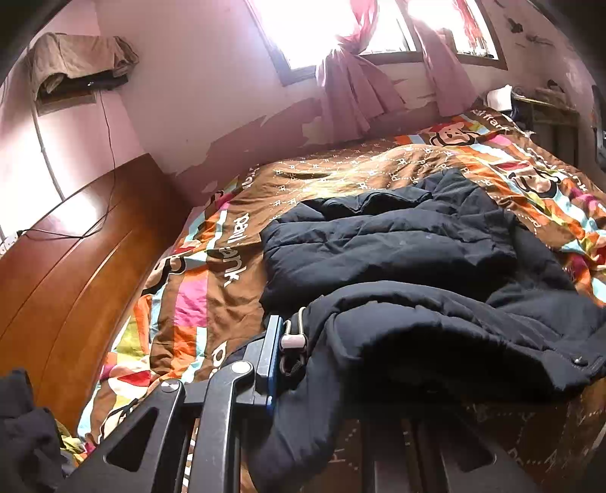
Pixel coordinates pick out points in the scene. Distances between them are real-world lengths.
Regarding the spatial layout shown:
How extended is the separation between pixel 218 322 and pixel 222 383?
489 millimetres

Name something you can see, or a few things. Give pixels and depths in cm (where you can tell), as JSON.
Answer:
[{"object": "pale toggle", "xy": [294, 341], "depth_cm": 8.8}, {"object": "wooden headboard", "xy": [76, 266]}]

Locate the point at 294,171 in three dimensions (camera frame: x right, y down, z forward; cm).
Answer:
(-2.0, -39.4, 95.0)

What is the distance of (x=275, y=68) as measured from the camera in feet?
3.184

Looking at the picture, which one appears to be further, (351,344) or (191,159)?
(191,159)

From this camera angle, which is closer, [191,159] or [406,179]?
[406,179]

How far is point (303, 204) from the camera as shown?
53.6cm

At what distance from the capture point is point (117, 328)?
60.7 centimetres

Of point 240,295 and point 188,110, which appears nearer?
point 240,295

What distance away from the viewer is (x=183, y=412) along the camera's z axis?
0.055 metres

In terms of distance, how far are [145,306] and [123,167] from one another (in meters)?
0.823

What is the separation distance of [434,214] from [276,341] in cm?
35.6

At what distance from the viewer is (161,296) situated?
23.70 inches

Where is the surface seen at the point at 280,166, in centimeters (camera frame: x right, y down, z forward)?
(-8.8, -43.8, 99.1)

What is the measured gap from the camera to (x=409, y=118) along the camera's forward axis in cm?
108.3

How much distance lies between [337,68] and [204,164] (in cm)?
98.2

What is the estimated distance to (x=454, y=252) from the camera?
27.0cm

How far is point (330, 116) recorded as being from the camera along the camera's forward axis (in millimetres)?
1089
